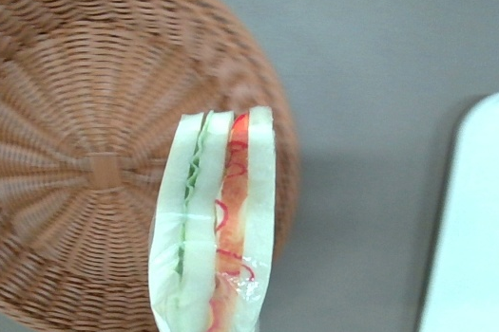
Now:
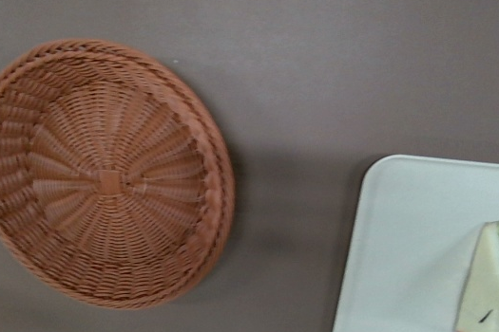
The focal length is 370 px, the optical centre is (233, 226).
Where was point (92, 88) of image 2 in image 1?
[68, 33]
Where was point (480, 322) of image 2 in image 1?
out of view
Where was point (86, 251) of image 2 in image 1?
[78, 273]
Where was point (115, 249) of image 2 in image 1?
[119, 264]
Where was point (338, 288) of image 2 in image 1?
[423, 282]
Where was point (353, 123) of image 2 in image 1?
[441, 54]
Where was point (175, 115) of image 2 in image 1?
[195, 62]
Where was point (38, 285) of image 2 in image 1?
[13, 327]
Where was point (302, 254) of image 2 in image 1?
[375, 243]
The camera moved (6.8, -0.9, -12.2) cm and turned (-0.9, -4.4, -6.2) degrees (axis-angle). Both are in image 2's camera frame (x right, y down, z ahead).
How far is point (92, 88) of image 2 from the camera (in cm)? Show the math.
Same point in image 1: (68, 33)
Lens distortion: small
Corrected for the turn = (68, 33) rotated by (0.9, 4.4, 6.2) degrees = (121, 16)
Shift in y = 16 - 88 = -72 px
Pixels from centre = 16 - 226 = -210 px
Depth = (focal length · move down - pixels from centre · move ahead) / shift = (370 · (-0.9) - (-210) · (-12.2)) / (-72) = (-333 - 2562) / (-72) = -2895 / (-72) = 40.2 cm
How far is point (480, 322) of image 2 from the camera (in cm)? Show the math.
Same point in image 1: out of view, so can't triangulate
Depth ≈ 39.8 cm
